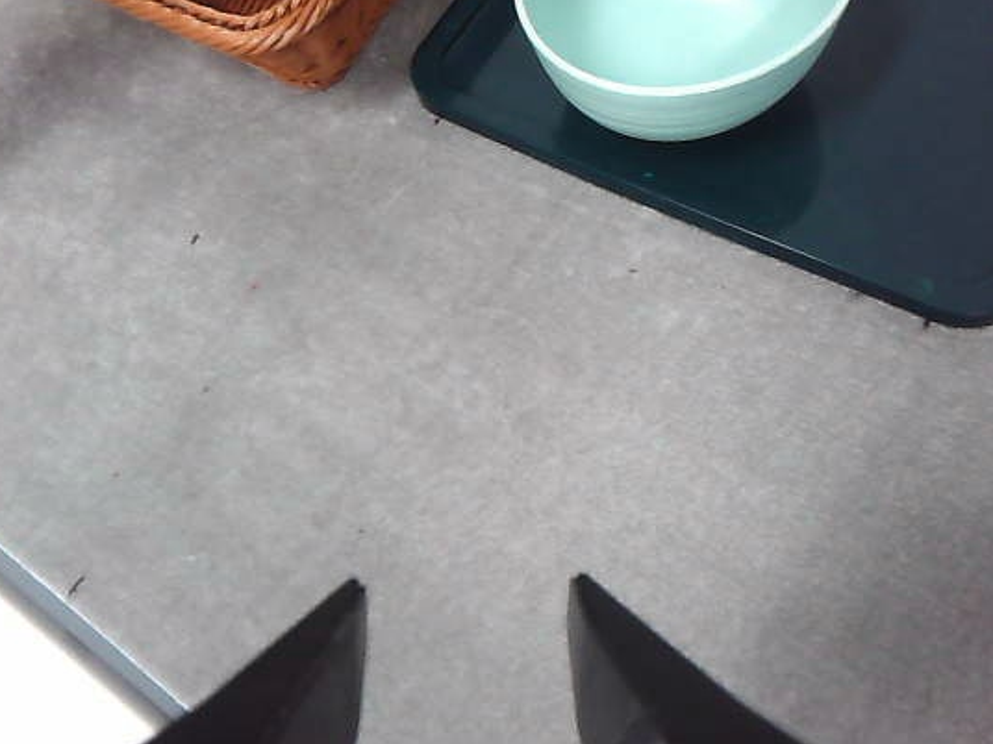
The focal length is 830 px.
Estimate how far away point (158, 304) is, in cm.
37.2
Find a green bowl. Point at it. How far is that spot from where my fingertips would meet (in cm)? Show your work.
Where the fingertips would meet: at (469, 605), depth ≈ 12.3 cm
Green bowl: at (686, 39), depth ≈ 35.3 cm
Forward = object depth − fingertip depth = 35.3 − 12.3 = 23.0 cm
Right of the fingertips ≈ 9.3 cm
Down from the fingertips ≈ -18.3 cm
Distance = √(forward² + right² + down²) = √(23.0² + 9.3² + (-18.3)²) = 30.8 cm
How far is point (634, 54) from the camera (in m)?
0.353
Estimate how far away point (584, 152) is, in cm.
34.3
